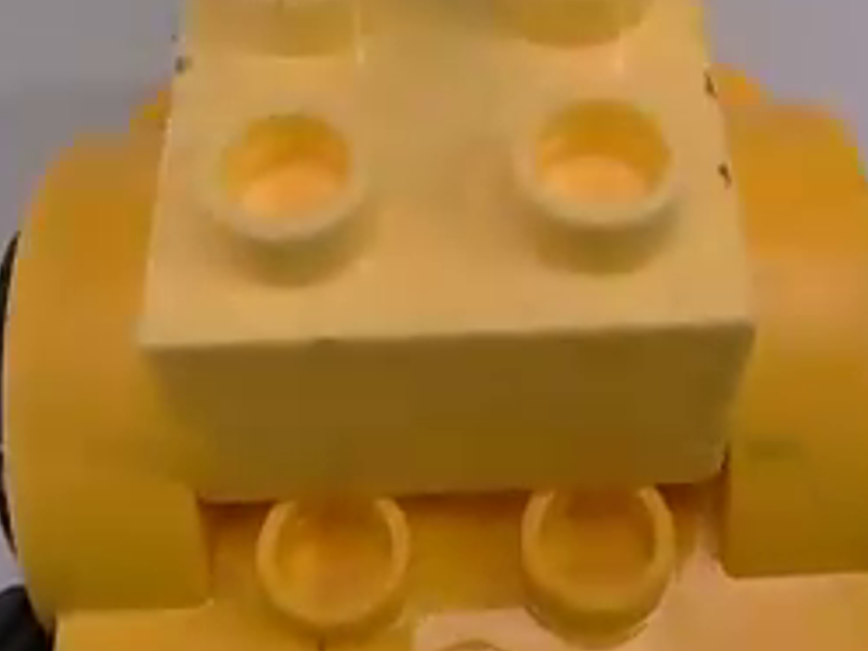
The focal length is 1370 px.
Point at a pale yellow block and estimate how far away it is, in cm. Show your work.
Position in the image: (449, 411)
Edge pixels: (157, 196), (738, 175)
Span in the image = √((738 − 157)² + (196 − 175)²) = 581 px
True span ≈ 3.2 cm
Depth = focal length × true span ÷ span in the image = 1370 × 3.2 ÷ 581 = 7.5 cm
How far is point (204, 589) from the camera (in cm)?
8.3
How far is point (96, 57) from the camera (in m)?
0.134
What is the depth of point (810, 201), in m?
0.086
